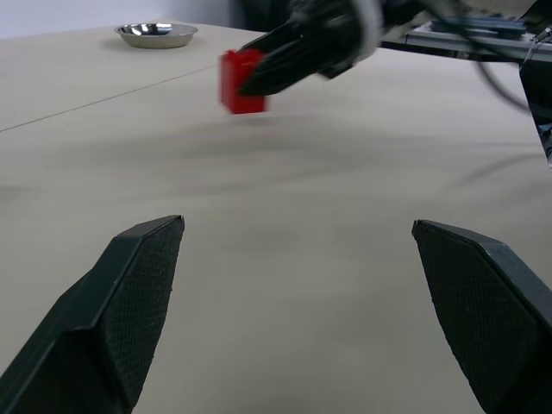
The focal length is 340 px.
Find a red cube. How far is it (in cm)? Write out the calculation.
Location: (238, 65)
Edges: (239, 50), (244, 113)
Span in pixels = √((244 − 239)² + (113 − 50)²) = 63 px
Real span ≈ 4.6 cm
Distance from the camera = focal length × real span / span in pixels = 340 × 4.6 / 63 = 24.8 cm
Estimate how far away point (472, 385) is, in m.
0.071
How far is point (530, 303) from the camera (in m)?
0.060
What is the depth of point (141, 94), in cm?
37.7
